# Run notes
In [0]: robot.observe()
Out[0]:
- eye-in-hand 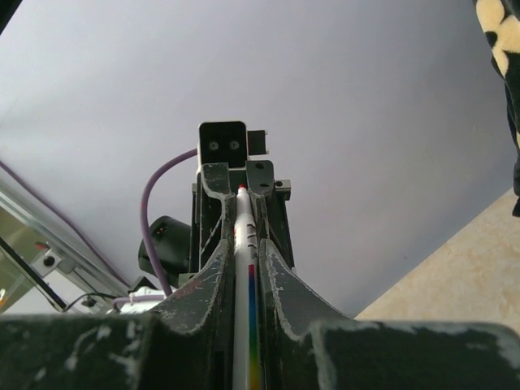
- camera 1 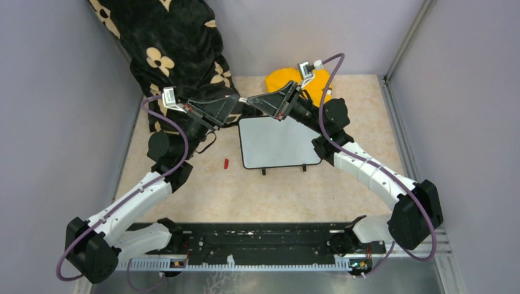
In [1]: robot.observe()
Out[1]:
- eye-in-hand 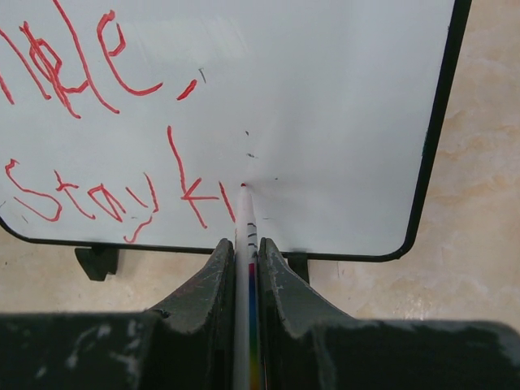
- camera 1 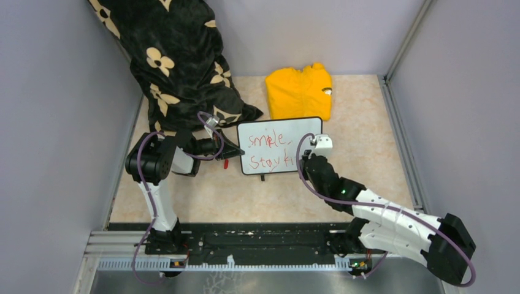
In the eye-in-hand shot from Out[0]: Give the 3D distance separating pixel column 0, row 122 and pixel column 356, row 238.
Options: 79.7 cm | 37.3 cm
79.7 cm
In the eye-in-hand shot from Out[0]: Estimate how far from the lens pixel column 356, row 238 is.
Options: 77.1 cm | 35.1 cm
77.1 cm
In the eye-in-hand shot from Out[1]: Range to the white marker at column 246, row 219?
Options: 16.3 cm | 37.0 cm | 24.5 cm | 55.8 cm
16.3 cm
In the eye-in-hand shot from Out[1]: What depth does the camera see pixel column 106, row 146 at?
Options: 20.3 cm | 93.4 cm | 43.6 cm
20.3 cm
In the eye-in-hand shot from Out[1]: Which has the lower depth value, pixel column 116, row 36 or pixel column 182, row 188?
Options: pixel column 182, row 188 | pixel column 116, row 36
pixel column 116, row 36
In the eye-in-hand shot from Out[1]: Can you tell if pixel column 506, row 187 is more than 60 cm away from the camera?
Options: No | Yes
No
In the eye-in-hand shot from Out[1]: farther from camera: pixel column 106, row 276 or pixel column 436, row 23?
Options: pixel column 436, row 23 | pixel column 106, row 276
pixel column 106, row 276
